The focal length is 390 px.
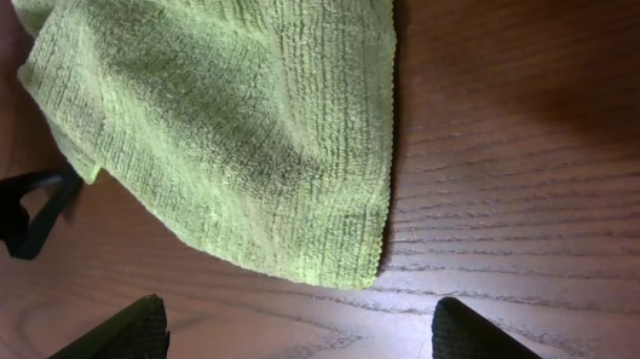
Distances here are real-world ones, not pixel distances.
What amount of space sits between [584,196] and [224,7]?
16.2 cm

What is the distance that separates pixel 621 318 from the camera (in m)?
0.139

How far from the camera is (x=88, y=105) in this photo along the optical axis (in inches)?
8.46

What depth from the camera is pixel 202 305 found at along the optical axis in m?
0.243

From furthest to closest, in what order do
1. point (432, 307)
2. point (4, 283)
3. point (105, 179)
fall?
point (4, 283)
point (105, 179)
point (432, 307)

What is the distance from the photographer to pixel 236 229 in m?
0.194

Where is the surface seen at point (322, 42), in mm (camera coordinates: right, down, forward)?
(1, -49, 143)

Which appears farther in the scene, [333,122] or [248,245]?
[248,245]

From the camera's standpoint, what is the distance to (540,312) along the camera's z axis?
15.0cm

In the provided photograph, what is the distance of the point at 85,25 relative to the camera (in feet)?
0.673

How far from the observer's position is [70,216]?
1.000ft

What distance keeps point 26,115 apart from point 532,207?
0.371 m

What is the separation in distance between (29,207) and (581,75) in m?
0.398

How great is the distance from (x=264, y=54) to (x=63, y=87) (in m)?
0.124

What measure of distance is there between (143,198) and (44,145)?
0.160 metres

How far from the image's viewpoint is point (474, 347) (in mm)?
75

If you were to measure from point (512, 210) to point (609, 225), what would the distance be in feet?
0.095

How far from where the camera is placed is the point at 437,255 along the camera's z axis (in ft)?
0.544

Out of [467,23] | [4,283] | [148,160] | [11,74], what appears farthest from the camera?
[4,283]

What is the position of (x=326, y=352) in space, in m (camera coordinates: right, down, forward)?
(0.003, 0.089, 0.202)

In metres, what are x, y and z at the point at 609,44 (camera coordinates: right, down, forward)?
(0.091, -0.043, 0.128)

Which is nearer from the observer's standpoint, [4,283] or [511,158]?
[511,158]

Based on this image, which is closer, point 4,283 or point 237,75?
point 237,75
